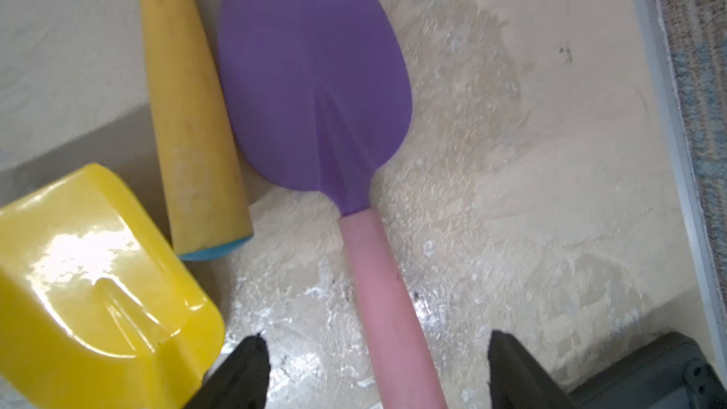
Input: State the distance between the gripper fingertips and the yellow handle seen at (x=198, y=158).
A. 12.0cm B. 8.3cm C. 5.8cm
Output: B.
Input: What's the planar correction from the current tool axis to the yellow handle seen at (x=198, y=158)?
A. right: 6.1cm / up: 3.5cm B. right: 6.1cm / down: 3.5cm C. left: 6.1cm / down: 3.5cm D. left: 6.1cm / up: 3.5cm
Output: D.
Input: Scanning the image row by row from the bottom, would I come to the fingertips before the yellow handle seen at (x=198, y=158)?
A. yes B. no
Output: A.
